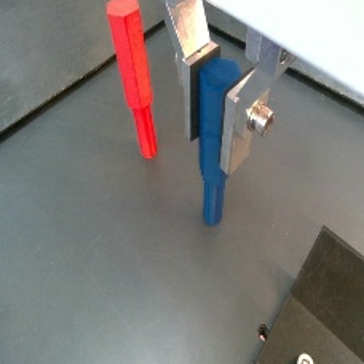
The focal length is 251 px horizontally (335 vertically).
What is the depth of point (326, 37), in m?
0.06
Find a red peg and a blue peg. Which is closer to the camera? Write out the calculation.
Red peg: at (133, 77), depth ≈ 17.8 cm
Blue peg: at (213, 137), depth ≈ 14.1 cm
Compare the depths: 14.1 < 17.8
Answer: blue peg
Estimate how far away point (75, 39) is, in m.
0.28
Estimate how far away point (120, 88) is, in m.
0.28
